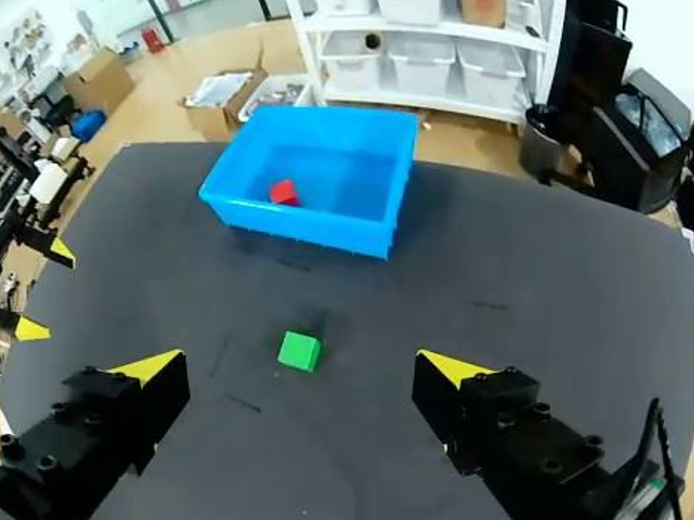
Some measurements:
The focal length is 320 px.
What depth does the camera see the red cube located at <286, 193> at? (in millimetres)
Around 360 millimetres.
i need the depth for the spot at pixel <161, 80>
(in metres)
2.228 metres from the camera.
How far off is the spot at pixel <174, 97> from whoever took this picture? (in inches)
Estimated at 77.4 inches.
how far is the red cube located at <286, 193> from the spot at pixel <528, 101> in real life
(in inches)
About 55.2 inches apart.
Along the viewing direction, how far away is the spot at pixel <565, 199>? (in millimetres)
Estimated at 337 millimetres.
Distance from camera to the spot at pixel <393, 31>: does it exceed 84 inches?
no
